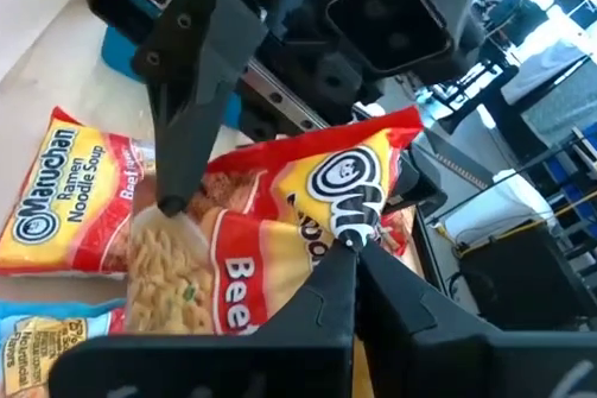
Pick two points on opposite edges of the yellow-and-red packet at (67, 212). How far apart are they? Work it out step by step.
Physical span ~ 7.0 cm
Edges: (20, 190), (120, 237)
Apparent span = sqrt((120 - 20)**2 + (237 - 190)**2) = 110 px
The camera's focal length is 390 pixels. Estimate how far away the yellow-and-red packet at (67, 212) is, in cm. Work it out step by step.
Depth = focal length * physical span / apparent span = 390 * 7.0 / 110 = 24.8 cm
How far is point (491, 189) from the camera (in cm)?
254.5
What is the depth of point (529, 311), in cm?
215.3
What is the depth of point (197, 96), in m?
0.126
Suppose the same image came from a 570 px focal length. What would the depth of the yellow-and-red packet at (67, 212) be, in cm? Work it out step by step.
Depth = focal length * physical span / apparent span = 570 * 7.0 / 110 = 36.3 cm
